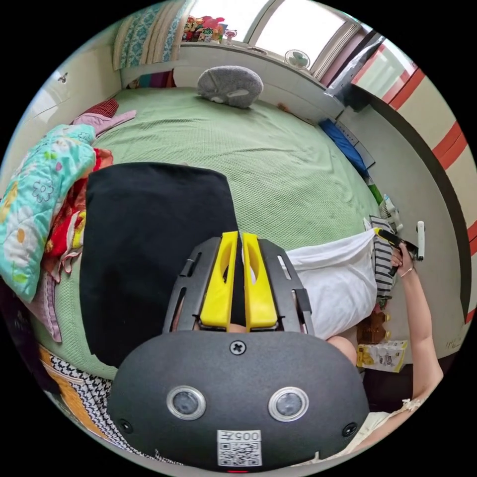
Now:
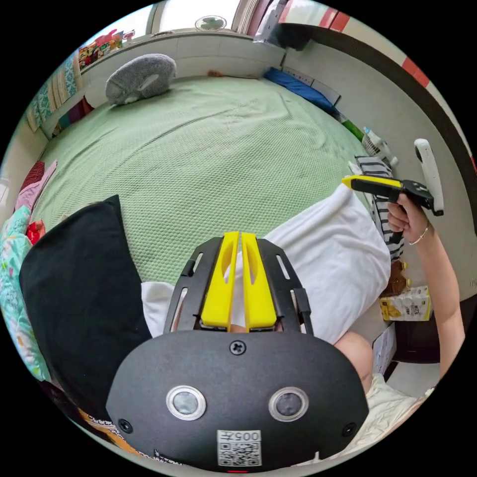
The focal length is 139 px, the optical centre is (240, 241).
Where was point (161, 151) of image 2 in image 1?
[252, 162]
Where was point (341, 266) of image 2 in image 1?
[342, 281]
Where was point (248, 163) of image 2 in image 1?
[304, 197]
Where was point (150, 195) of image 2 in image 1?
[245, 189]
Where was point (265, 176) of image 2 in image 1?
[312, 209]
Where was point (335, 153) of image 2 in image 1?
[356, 209]
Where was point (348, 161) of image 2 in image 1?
[363, 217]
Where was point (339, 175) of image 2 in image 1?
[354, 225]
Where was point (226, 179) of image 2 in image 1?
[291, 202]
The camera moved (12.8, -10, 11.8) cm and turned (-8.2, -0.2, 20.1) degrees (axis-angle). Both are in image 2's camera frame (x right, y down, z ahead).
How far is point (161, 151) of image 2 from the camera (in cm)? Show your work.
In image 1: (252, 162)
Lens distortion: too large to triangulate
Estimated depth: about 25.8 cm
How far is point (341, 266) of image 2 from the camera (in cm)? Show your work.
In image 1: (342, 281)
Lens distortion: too large to triangulate
Estimated depth: about 25.6 cm
